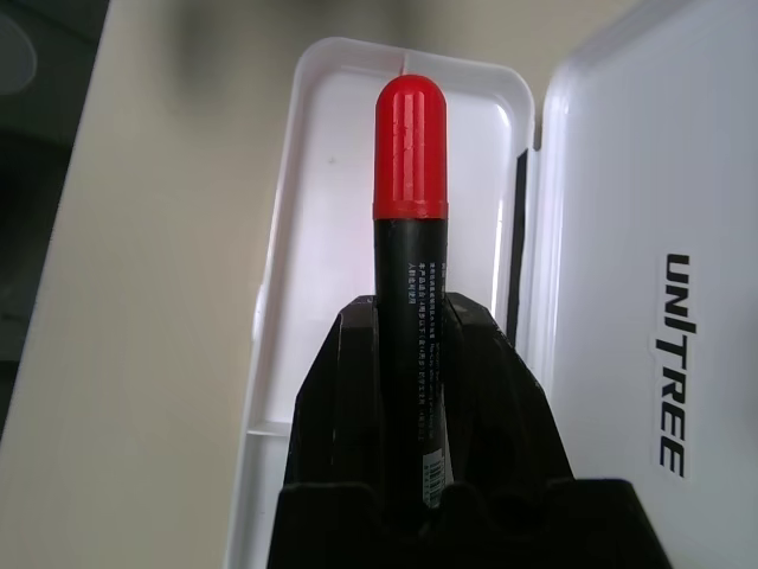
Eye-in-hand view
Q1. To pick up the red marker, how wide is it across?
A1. approximately 1.5 cm

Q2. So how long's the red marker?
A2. approximately 9.7 cm

